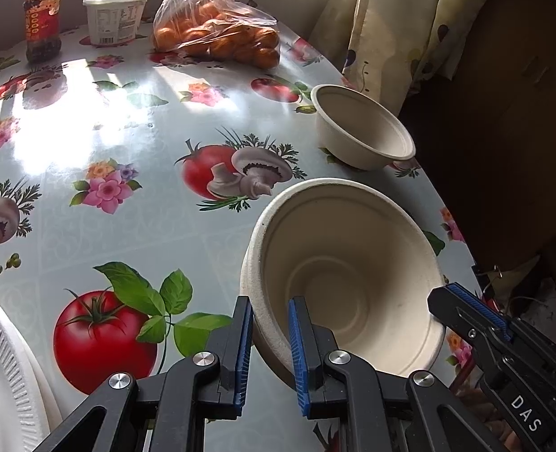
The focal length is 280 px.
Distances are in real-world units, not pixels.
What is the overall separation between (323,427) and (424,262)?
127 millimetres

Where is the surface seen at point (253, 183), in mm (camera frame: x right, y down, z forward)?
(-21, -37, 237)

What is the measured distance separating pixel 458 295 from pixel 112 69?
438mm

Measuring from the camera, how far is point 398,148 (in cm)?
29.6

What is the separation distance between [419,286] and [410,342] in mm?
38

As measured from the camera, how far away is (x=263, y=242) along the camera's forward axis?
0.440 feet

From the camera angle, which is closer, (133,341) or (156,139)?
(133,341)

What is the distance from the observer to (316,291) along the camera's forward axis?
7.08 inches

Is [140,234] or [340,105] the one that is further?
[340,105]

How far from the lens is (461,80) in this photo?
0.696 meters

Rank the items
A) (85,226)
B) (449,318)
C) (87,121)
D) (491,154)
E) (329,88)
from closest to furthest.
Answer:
(449,318) → (85,226) → (87,121) → (329,88) → (491,154)

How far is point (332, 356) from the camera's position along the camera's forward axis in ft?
0.259

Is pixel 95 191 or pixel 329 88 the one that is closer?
pixel 95 191

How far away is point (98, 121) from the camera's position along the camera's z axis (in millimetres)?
220

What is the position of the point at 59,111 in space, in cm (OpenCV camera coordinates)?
(-23.6, -12.9, 21.1)

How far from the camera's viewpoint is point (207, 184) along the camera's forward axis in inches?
8.66

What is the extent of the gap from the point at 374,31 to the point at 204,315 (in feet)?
1.926

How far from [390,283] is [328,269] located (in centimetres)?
4.6

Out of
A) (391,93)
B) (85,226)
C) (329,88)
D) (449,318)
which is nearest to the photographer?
(449,318)

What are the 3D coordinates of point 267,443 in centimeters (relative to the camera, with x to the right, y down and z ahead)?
(-0.5, 12.9, 12.7)

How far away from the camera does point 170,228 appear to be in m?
0.187

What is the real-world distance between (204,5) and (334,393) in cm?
47.3

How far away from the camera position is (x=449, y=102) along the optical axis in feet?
2.490
